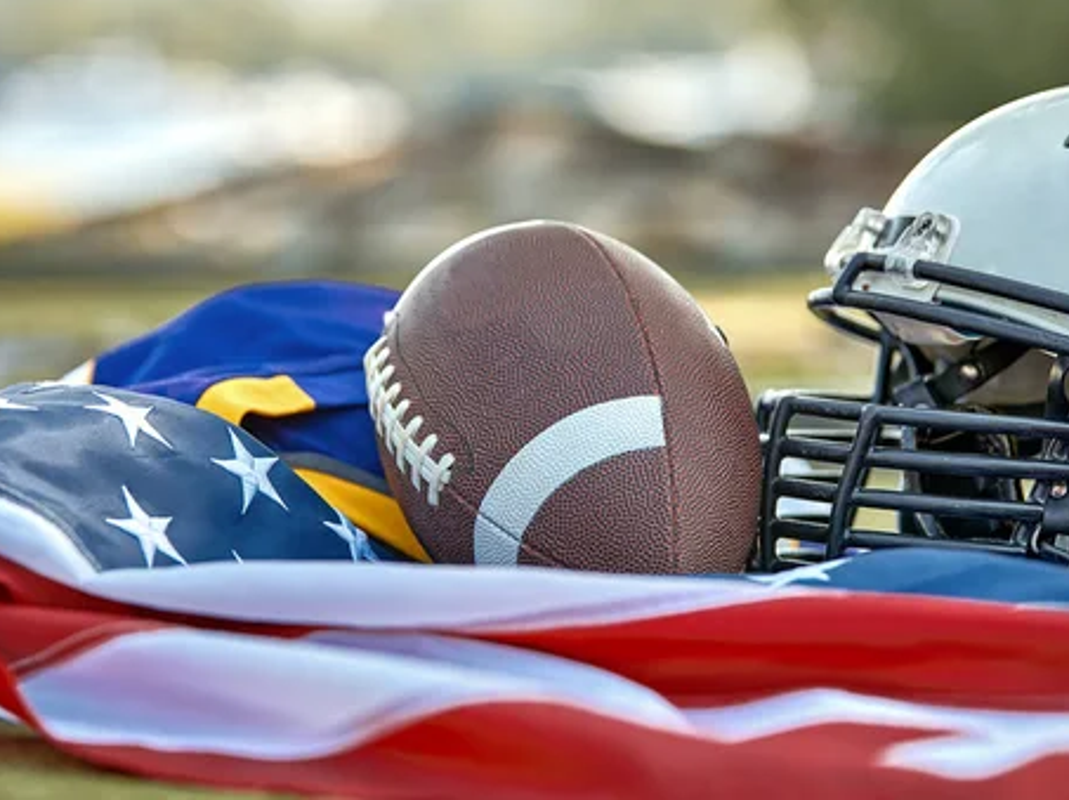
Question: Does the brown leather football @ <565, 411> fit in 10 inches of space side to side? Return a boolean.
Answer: true

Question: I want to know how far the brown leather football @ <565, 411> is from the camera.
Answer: 133.0 centimetres

